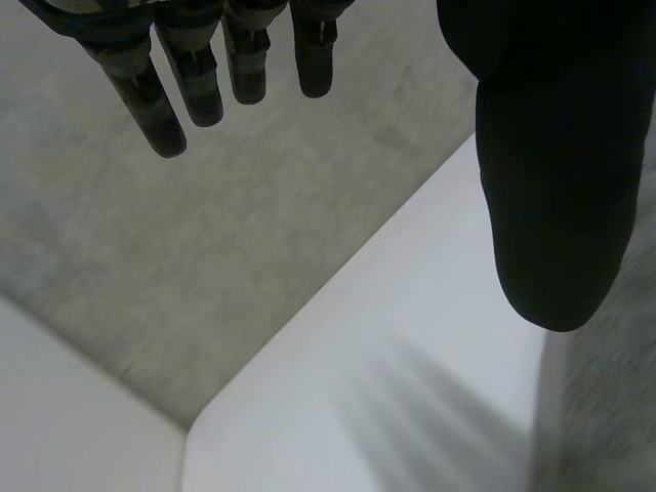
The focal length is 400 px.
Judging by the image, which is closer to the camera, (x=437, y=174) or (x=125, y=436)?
(x=125, y=436)

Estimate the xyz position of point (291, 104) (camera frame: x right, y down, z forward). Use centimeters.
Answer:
(-6.0, -23.5, 64.9)

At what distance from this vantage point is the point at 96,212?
59.5 cm

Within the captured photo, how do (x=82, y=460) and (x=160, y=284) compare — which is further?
(x=160, y=284)

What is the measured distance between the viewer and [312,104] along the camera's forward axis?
0.658m

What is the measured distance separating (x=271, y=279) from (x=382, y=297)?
0.693 ft

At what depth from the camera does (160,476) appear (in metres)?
0.523

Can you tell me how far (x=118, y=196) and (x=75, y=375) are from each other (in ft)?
0.866

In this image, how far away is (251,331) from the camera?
0.684 metres

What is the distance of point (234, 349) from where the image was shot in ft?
2.232

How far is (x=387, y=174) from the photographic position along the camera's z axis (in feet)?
2.333

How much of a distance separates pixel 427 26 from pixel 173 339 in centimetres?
68.3

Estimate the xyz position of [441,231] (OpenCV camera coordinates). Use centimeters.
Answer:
(16.1, -2.6, 57.7)

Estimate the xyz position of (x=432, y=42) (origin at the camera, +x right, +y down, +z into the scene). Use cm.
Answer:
(18.0, -36.2, 69.8)

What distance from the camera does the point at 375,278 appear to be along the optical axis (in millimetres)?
609

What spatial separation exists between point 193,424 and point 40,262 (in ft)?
1.126

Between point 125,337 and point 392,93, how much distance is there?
59.6cm

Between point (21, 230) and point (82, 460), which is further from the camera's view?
point (21, 230)

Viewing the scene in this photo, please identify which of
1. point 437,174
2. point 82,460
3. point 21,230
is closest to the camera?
point 82,460

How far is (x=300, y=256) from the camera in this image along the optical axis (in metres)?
0.689

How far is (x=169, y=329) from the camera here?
647mm

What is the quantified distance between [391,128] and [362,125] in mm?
53

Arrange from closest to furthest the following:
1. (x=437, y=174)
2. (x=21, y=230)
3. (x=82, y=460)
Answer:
(x=82, y=460), (x=21, y=230), (x=437, y=174)
